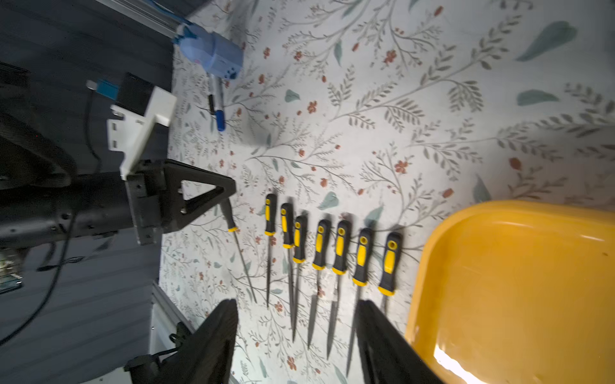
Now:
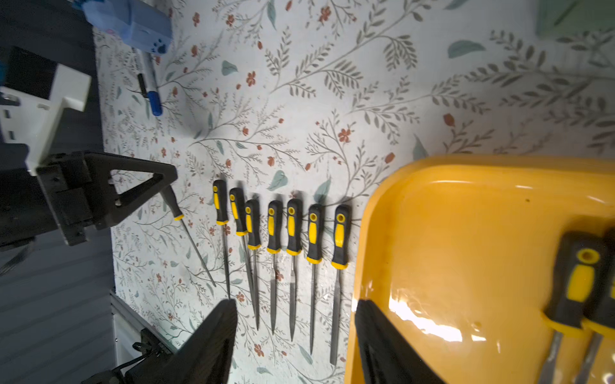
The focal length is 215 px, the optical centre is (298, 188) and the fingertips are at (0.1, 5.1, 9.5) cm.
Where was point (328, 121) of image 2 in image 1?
[385, 152]
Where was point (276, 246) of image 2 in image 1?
[321, 263]
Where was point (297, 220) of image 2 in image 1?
[346, 241]
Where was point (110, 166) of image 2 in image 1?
[181, 176]
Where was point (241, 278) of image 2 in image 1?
[281, 289]
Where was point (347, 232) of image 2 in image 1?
[397, 260]
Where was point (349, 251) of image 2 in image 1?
[397, 279]
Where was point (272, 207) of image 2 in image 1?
[322, 225]
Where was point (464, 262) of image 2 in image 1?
[527, 308]
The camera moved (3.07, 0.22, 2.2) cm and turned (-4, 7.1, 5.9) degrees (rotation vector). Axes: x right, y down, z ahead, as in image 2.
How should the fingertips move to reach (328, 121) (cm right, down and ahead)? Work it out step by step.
Match in image 1: (385, 152)
Lens distortion: small
Corrected for the turn = (385, 152) rotated by (4, -7.1, -5.9) degrees = (352, 131)
Disparity in x = 352 - 328 = 24 px
Pixels from centre = 352 - 298 = 54 px
Depth = (focal length * move right - pixels from centre * move ahead) / disparity = (215 * 3.07 - 54 * 2.2) / 24 = (660.05 - 118.8) / 24 = 541.25 / 24 = 22.6 cm
Right of the camera ≈ 3.1 cm
Down from the camera ≈ -6.5 cm
Offset = (right, down, depth) - fingertips = (3.1, -6.5, 22.6) - (0.1, 5.1, 9.5) = (3.0, -11.6, 13.1) cm
Between the fingers? no
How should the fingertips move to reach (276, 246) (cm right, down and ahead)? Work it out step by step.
Match in image 1: (321, 263)
Lens distortion: small
Corrected for the turn = (321, 263) rotated by (4, -7.1, -5.9) degrees = (301, 245)
Disparity in x = 301 - 276 = 25 px
Pixels from centre = 301 - 298 = 3 px
Depth = (focal length * move right - pixels from centre * move ahead) / disparity = (215 * 3.07 - 3 * 2.2) / 25 = (660.05 - 6.6) / 25 = 653.45 / 25 = 26.1 cm
Right of the camera ≈ -2.6 cm
Down from the camera ≈ 6.6 cm
Offset = (right, down, depth) - fingertips = (-2.6, 6.6, 26.1) - (0.1, 5.1, 9.5) = (-2.7, 1.5, 16.6) cm
Between the fingers? no
